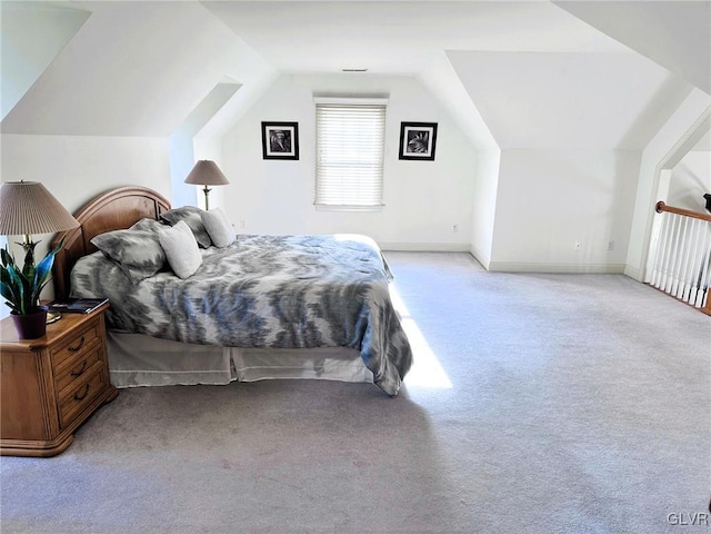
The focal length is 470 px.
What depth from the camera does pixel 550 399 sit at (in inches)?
108

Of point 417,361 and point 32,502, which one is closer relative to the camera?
point 32,502

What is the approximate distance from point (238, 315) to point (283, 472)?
0.97m

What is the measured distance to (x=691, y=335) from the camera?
3.75 metres

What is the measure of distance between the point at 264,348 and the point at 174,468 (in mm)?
879

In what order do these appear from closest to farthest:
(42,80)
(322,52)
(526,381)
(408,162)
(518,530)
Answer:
(518,530)
(42,80)
(526,381)
(322,52)
(408,162)

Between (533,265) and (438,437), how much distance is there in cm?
379

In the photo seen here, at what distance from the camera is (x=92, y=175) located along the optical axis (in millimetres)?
3186

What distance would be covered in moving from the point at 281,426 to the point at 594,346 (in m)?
2.43

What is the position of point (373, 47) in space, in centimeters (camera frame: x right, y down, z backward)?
(16, -193, -411)

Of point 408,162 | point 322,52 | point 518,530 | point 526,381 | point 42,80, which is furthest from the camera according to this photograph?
point 408,162

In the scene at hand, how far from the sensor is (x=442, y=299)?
4492mm

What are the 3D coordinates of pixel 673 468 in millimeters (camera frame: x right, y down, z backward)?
(1477, 936, -2174)

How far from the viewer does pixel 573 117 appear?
4887mm

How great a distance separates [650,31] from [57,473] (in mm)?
3343

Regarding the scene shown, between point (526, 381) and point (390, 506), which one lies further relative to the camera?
point (526, 381)

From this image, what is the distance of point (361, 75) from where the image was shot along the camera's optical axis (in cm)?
595

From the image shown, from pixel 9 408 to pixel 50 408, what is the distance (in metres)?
0.18

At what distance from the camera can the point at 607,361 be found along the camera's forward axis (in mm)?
3270

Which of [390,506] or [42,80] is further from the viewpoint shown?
[42,80]

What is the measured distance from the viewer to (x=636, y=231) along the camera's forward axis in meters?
5.38

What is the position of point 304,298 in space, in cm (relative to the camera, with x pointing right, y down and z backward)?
(-30, 19, -276)

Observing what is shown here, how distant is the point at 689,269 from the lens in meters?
4.76
